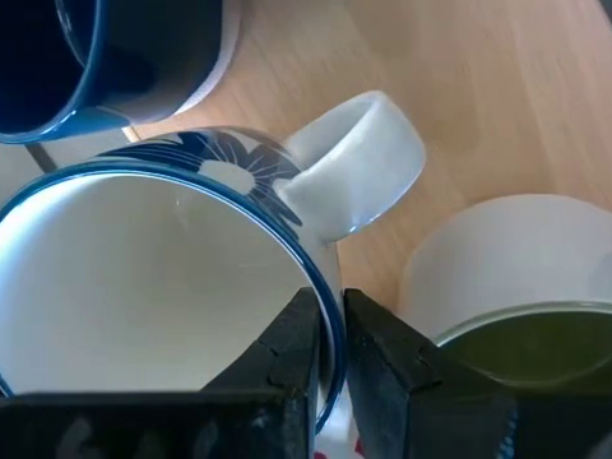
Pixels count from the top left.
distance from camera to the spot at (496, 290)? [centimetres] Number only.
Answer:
10.3
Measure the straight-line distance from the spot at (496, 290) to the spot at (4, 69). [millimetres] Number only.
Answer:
199
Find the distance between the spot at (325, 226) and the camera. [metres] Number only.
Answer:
0.103
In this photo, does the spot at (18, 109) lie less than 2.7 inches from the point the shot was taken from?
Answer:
No
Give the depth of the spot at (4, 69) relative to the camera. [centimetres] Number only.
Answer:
16.5
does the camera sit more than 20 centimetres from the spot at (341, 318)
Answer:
No
